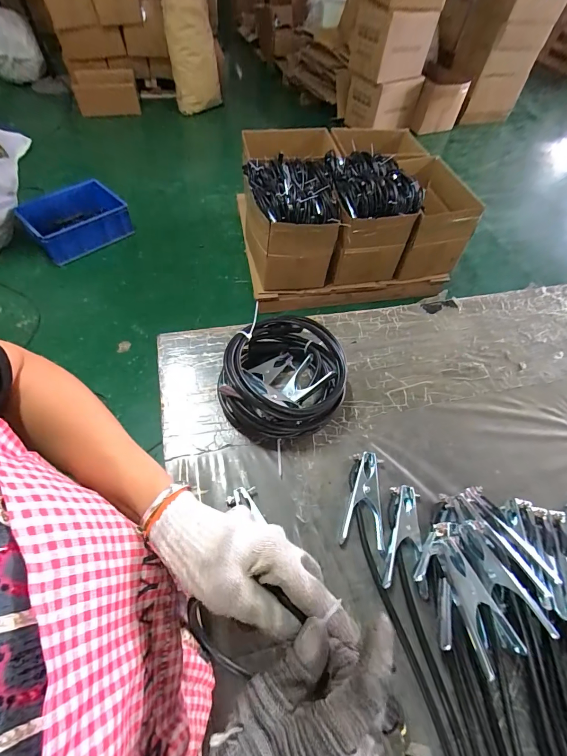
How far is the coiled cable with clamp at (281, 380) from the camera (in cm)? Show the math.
Opposite edges: (218, 380), (347, 380)
Physical size ~ 21.1 cm
Size in pixels = 347 - 218 = 129 px
Focal length ~ 340 px
Distance = focal length * physical size / size in pixels = 340 * 21.1 / 129 = 55.6 cm
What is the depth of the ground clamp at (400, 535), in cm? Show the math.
Opposite edges: (398, 487), (390, 588)
Physical size ~ 13.9 cm
Size in pixels = sqrt((398 - 390)**2 + (588 - 487)**2) = 101 px
Distance = focal length * physical size / size in pixels = 340 * 13.9 / 101 = 46.8 cm
